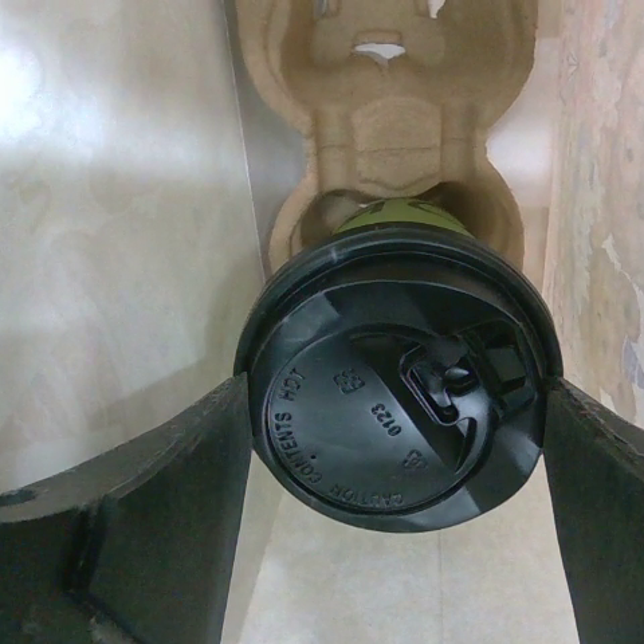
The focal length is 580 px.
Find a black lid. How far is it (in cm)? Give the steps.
Position in the image: (397, 348)
Endpoints: (242, 338), (544, 414)
Span in pixels = sqrt((544 - 242)**2 + (414 - 338)**2) = 311 px
Real span ~ 7.4 cm
Distance = focal length * real span / span in pixels = 580 * 7.4 / 311 = 13.8 cm
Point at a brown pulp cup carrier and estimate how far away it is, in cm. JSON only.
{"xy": [393, 117], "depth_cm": 20.2}
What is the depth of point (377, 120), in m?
0.202
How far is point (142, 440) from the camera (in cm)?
10.0
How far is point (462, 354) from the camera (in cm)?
13.3
